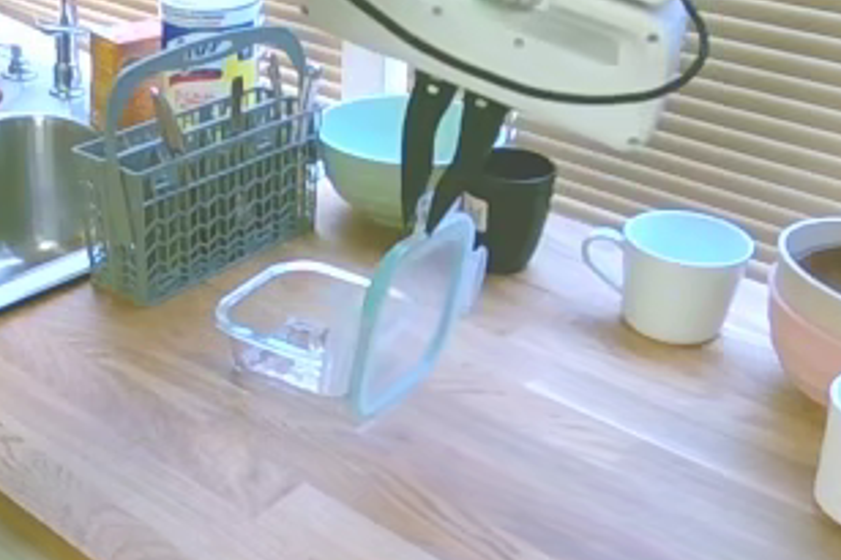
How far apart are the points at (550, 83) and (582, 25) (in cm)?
3.2
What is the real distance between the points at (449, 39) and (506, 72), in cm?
3.4
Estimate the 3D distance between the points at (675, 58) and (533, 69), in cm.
6.9
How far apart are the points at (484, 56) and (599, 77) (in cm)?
5.8
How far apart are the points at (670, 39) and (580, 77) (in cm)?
4.8
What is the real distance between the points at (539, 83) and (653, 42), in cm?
6.0
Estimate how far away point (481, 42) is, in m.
0.53
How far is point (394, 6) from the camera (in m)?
0.55
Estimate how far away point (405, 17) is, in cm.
54.6
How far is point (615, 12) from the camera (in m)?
0.49
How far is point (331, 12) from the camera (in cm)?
56.4
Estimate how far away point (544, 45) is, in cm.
51.9
